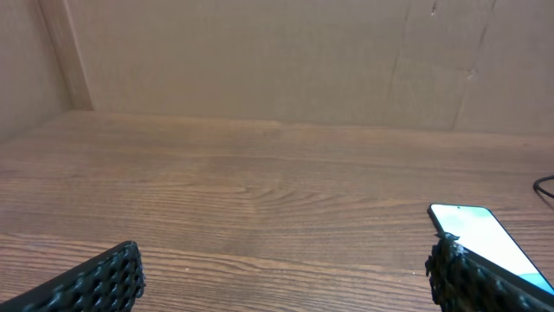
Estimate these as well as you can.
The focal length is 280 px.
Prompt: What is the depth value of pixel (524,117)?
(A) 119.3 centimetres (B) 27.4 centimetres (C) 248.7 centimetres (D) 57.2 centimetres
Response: D

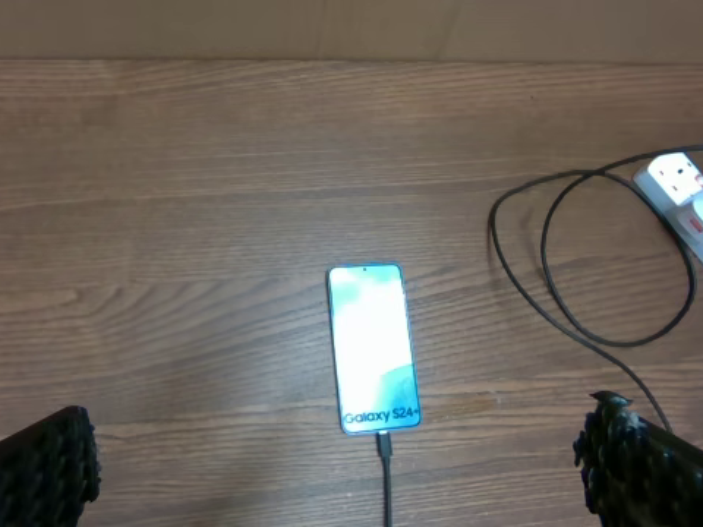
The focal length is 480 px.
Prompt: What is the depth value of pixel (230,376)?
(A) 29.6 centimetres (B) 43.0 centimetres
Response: B

